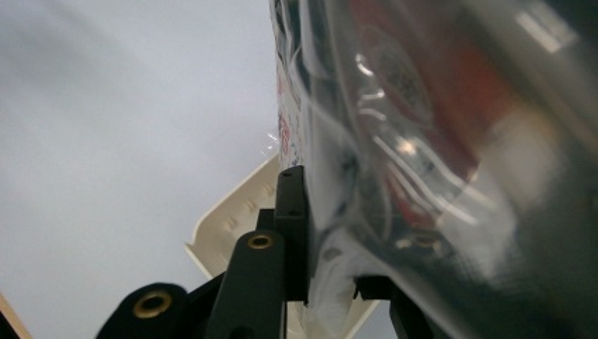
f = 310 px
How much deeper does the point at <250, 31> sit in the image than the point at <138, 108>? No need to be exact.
2 inches

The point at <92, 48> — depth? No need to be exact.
16 inches

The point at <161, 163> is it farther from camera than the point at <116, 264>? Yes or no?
Yes

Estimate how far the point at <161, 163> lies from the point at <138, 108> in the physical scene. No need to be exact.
3 inches

